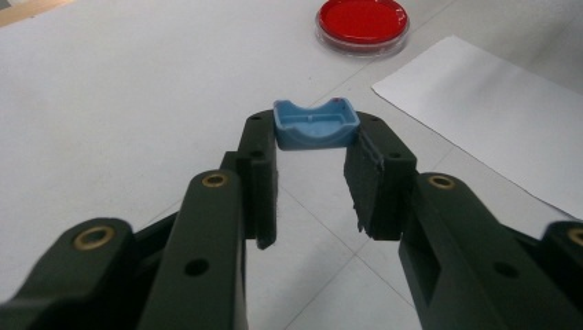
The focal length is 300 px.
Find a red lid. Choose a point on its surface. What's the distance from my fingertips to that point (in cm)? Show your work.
Where the fingertips would meet: at (304, 152), depth ≈ 10.8 cm
Red lid: at (365, 22), depth ≈ 25.4 cm
Forward = object depth - fingertip depth = 25.4 - 10.8 = 14.6 cm
Right of the fingertips ≈ 5.8 cm
Down from the fingertips ≈ -11.7 cm
Total distance = √(forward² + right² + down²) = √(14.6² + 5.8² + (-11.7)²) = 19.6 cm
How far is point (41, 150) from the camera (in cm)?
20.1
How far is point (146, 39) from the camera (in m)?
0.27
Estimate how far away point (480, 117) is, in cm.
20.5
